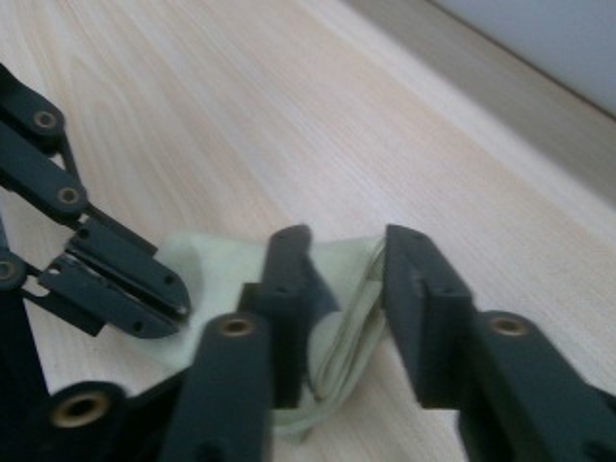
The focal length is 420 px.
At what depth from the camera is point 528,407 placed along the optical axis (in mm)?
51

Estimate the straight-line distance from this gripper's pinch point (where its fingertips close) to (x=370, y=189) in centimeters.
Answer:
6.5

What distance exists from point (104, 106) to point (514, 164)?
0.669 feet

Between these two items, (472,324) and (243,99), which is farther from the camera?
(243,99)

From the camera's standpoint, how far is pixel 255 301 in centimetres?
7.4

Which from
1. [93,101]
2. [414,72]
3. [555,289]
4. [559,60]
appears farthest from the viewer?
[93,101]

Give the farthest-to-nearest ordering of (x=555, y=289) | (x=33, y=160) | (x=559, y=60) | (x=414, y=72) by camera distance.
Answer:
(x=414, y=72) > (x=559, y=60) > (x=555, y=289) > (x=33, y=160)

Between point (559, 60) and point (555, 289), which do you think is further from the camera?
point (559, 60)

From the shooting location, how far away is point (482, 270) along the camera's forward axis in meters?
0.147

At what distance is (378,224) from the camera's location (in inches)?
6.40

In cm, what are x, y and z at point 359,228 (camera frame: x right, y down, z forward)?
(2.0, -0.1, 16.3)

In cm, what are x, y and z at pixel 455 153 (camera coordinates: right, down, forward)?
(6.0, -3.2, 17.1)

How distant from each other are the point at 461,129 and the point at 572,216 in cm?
5.5

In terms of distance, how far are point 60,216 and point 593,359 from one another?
0.545 feet

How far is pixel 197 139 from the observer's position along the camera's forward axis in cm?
20.1

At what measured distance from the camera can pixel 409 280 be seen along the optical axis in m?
0.082

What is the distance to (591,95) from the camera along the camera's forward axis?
0.163m

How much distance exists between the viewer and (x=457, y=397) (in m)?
0.076

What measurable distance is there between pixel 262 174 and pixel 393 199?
58mm

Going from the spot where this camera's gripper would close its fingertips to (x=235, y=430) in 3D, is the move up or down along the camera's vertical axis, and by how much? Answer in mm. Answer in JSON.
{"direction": "down", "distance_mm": 17}

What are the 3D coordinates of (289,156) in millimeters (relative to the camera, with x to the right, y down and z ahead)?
(-8, -33, 186)

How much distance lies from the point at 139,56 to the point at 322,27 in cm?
10.6

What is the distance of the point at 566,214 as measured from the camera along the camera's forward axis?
0.151m

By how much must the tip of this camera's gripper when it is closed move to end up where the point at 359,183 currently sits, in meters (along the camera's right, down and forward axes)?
(0.012, -0.026, 0.060)

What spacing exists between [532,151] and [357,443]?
127mm

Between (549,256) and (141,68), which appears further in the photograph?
(141,68)

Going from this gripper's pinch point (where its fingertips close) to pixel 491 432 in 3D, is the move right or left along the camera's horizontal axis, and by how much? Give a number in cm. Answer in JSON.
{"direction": "right", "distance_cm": 1.9}
